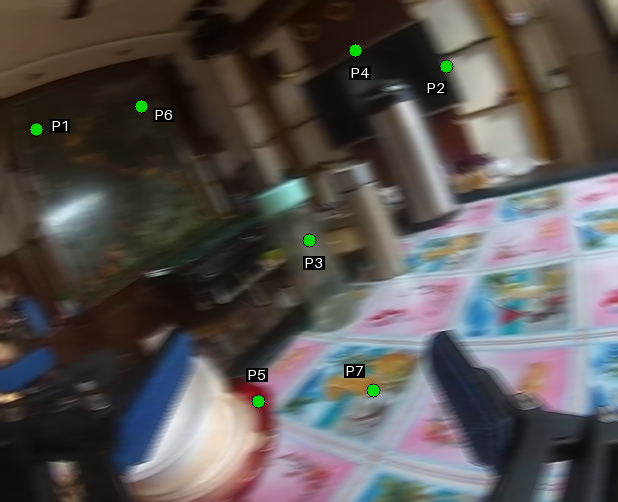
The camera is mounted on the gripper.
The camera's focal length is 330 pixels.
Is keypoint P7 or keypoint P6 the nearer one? The closer one is keypoint P7.
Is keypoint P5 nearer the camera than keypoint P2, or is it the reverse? Keypoint P5, it seems.
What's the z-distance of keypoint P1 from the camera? Roughly 2.12 m.
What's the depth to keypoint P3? It's about 0.42 m away.
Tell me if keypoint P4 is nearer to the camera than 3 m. Yes
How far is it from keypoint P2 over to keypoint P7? Estimated: 2.30 m.
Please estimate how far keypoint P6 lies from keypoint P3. Best guess: 3.52 m.
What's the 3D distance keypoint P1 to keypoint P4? It comes to 2.97 m.
